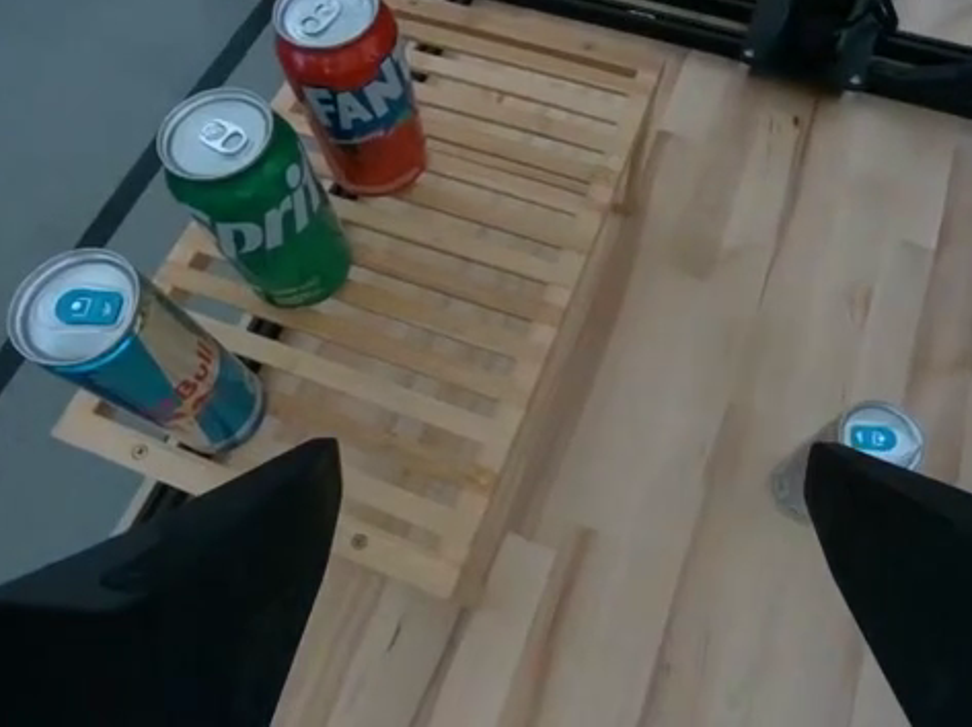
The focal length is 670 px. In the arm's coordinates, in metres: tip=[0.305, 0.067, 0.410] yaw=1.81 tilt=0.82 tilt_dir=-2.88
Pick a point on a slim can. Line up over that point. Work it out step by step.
Slim can: at (95, 325)
Spot straight below the gripper: (562, 652)
Error right in the picture ≈ -0.183 m
Error up in the picture ≈ 0.098 m
Picture right, in the arm's axes = (cos(yaw), sin(yaw)) = (cos(1.81), sin(1.81)) = (-0.237, 0.972)
Picture up, in the arm's axes = (-sin(yaw), cos(yaw)) = (-0.972, -0.237)
Move = error right × picture right + error up × picture up = -0.183 × (-0.237, 0.972) + 0.098 × (-0.972, -0.237) = (-0.052, -0.201) m
Goal = tip + move = (0.305, 0.067) + (-0.052, -0.201) = (0.253, -0.134) m
Length of the move = √((-0.052)² + (-0.201)²) = 0.208 m
Lined up before the move (within 0.02 m)? 0.208 ≥ 0.02, so no
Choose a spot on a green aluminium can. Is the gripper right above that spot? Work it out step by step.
Green aluminium can: at (241, 179)
Spot straight below the gripper: (562, 652)
Error right in the picture ≈ -0.145 m
Error up in the picture ≈ 0.179 m
Picture right, in the arm's axes = (cos(yaw), sin(yaw)) = (cos(1.81), sin(1.81)) = (-0.237, 0.972)
Picture up, in the arm's axes = (-sin(yaw), cos(yaw)) = (-0.972, -0.237)
Move = error right × picture right + error up × picture up = -0.145 × (-0.237, 0.972) + 0.179 × (-0.972, -0.237) = (-0.140, -0.183) m
Goal = tip + move = (0.305, 0.067) + (-0.140, -0.183) = (0.165, -0.116) m
Length of the move = √((-0.140)² + (-0.183)²) = 0.230 m
Lined up (within 0.02 m)? 0.230 ≥ 0.02, so no
